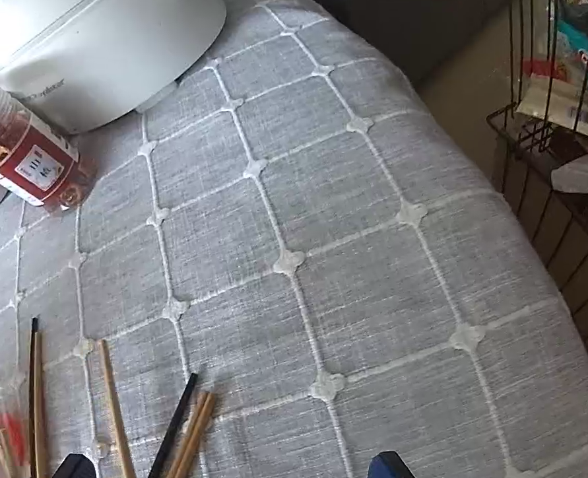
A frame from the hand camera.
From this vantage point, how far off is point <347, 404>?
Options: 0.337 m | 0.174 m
0.174 m
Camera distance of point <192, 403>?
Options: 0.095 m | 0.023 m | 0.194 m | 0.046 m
0.194 m
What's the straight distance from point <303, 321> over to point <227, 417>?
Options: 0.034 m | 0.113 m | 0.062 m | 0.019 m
0.062 m
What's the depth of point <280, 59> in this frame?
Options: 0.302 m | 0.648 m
0.302 m
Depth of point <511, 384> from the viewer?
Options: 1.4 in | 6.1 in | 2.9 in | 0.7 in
6.1 in
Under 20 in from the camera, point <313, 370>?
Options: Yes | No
Yes
